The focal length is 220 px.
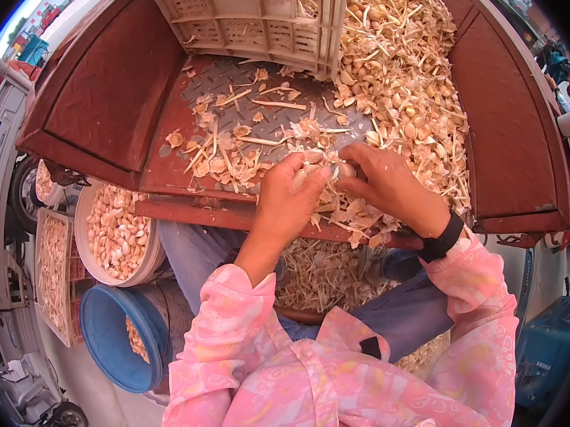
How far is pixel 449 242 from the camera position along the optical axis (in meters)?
0.20

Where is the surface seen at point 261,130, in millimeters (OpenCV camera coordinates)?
(-37, -133, 333)

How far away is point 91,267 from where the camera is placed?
1.221 feet

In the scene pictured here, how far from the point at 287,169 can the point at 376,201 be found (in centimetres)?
11.3

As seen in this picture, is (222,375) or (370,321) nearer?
(222,375)

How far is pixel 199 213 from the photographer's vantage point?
0.31 meters

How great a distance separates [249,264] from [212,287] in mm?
56

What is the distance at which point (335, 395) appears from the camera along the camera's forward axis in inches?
6.55

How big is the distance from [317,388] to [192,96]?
483 mm

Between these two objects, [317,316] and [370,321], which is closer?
[370,321]

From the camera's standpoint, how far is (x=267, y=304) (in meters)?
0.23

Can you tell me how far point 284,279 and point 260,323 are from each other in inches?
15.71

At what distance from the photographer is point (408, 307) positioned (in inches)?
11.64

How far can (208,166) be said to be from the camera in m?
0.31

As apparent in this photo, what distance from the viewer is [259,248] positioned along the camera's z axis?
0.21m

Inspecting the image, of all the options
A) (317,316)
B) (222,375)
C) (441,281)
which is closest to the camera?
(222,375)

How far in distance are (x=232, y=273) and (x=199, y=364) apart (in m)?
0.12

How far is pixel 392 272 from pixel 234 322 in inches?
18.98

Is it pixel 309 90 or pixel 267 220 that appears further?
pixel 309 90

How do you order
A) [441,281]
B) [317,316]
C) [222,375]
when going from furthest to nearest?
1. [317,316]
2. [441,281]
3. [222,375]

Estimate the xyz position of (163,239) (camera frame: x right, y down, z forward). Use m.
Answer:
(-0.213, 0.044, 0.340)

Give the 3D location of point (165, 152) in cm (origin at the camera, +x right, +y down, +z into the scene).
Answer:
(-20.1, -10.5, 32.1)

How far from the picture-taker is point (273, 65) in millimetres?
349
